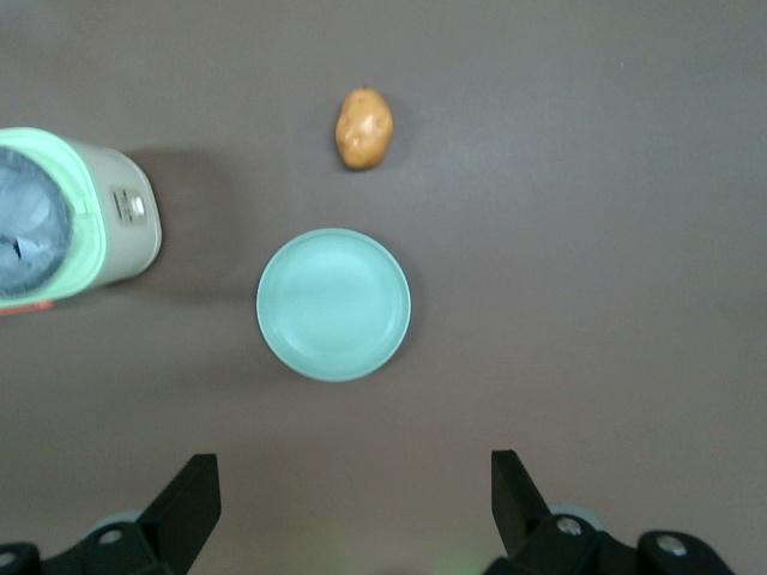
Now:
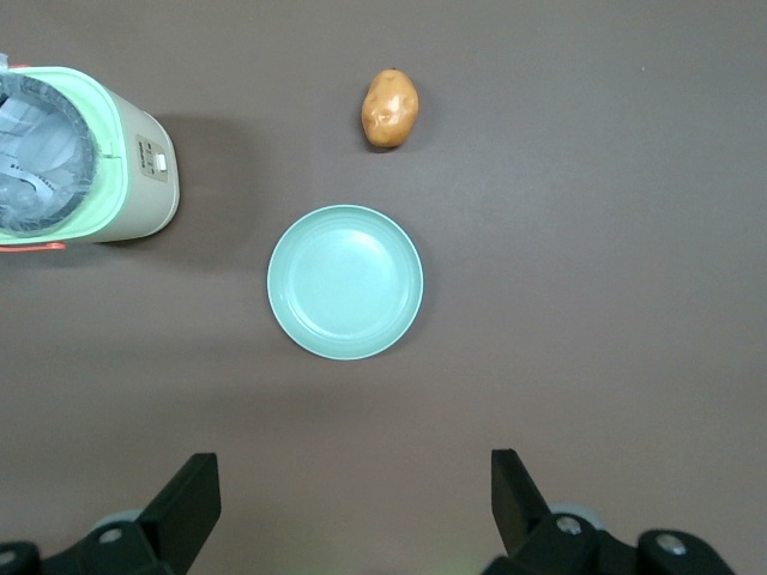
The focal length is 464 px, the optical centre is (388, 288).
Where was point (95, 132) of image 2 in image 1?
[67, 192]
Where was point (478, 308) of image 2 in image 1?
[468, 319]
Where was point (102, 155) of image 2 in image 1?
[77, 214]
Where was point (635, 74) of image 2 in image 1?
[613, 71]
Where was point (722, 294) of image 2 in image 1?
[710, 286]
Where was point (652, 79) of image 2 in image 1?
[631, 74]
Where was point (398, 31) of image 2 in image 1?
[366, 45]
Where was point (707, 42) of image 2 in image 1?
[686, 31]
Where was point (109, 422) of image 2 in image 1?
[119, 453]
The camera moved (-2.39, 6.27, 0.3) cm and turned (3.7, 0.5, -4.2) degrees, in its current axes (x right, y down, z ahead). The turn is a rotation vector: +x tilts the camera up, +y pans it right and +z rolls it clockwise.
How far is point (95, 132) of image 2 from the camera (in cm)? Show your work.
In image 1: (67, 192)
Lens distortion: small
Corrected for the turn = (67, 192) rotated by (-3.7, -0.5, 4.2) degrees = (72, 199)
Disparity in y = 199 - 132 = 67 px
Pixels from centre = 199 - 288 = -89 px
Depth = (focal length · move down - pixels from centre · move ahead) / disparity = (464 · 6.27 - (-89) · 0.3) / 67 = (2909.28 - (-26.7)) / 67 = 2935.98 / 67 = 43.8 cm
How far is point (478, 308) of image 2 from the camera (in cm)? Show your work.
In image 1: (468, 319)
Lens distortion: small
Corrected for the turn = (468, 319) rotated by (-3.7, -0.5, 4.2) degrees = (461, 355)
Disparity in y = 355 - 308 = 47 px
Pixels from centre = 355 - 288 = 67 px
Depth = (focal length · move down - pixels from centre · move ahead) / disparity = (464 · 6.27 - 67 · 0.3) / 47 = (2909.28 - 20.1) / 47 = 2889.18 / 47 = 61.5 cm
